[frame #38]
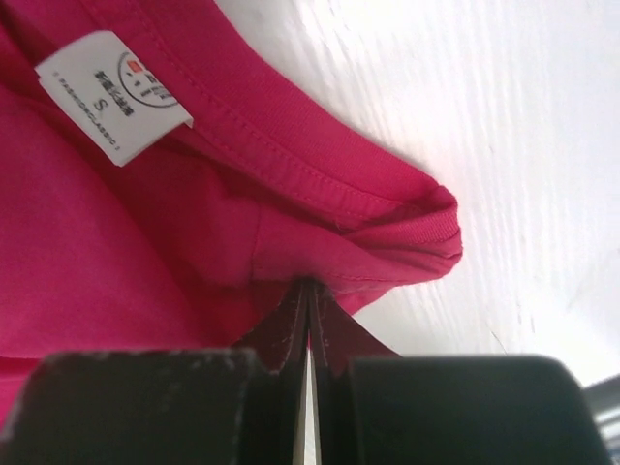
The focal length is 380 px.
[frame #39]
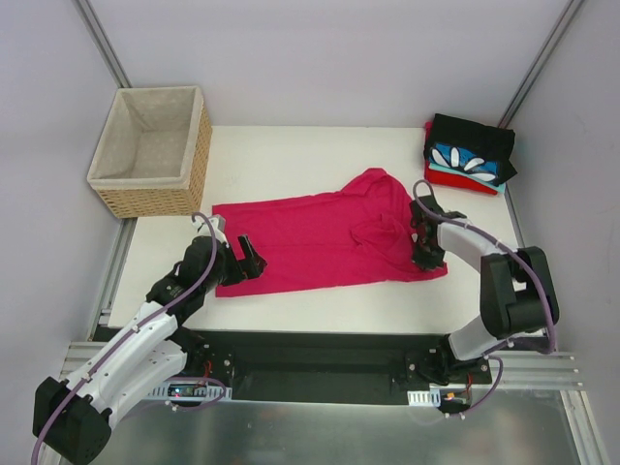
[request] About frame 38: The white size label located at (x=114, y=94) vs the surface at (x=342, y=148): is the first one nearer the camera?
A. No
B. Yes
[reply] B
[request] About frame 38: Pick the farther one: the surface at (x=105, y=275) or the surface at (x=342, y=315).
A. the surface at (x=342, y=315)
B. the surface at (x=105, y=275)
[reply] B
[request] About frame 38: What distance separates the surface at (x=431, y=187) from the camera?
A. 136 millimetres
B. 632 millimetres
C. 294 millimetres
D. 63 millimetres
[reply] A
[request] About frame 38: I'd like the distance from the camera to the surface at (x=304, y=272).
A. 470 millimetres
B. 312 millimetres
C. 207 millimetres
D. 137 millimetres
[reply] D
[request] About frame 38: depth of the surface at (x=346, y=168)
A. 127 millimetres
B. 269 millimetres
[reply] A
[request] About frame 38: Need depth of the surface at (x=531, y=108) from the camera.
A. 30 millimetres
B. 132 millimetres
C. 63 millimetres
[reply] B
